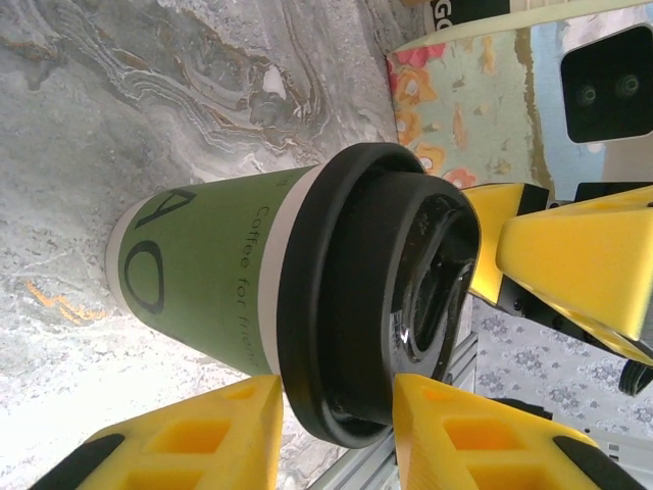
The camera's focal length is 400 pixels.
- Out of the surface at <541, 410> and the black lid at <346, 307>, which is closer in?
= black lid at <346, 307>
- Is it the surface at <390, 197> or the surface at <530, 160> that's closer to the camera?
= surface at <390, 197>
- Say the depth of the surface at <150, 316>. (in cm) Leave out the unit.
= 14.8
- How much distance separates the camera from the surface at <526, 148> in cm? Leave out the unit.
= 35.5
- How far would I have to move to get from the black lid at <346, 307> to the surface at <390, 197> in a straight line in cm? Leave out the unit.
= 2.7
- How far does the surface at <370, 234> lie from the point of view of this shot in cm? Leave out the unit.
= 8.8
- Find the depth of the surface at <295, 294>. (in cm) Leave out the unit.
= 8.5
